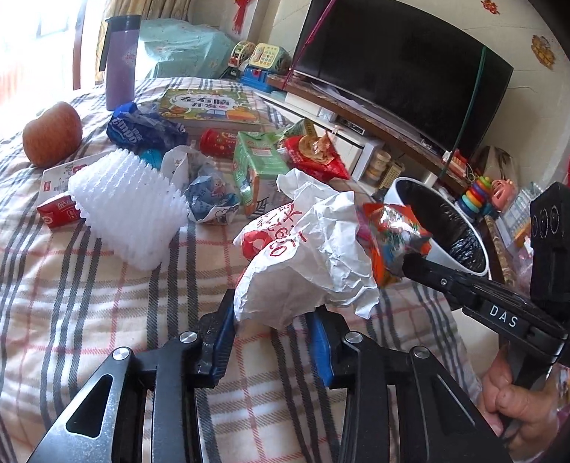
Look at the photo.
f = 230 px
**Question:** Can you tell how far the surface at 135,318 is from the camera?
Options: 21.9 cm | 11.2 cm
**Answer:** 11.2 cm

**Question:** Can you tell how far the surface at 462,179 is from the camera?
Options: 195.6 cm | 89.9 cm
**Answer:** 89.9 cm

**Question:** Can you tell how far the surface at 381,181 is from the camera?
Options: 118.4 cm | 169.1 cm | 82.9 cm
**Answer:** 118.4 cm

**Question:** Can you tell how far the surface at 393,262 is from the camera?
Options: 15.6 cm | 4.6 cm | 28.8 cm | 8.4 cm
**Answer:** 15.6 cm

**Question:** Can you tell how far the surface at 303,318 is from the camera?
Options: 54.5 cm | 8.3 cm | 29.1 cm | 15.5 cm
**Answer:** 15.5 cm

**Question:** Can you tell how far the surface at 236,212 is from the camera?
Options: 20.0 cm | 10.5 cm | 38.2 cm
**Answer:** 20.0 cm

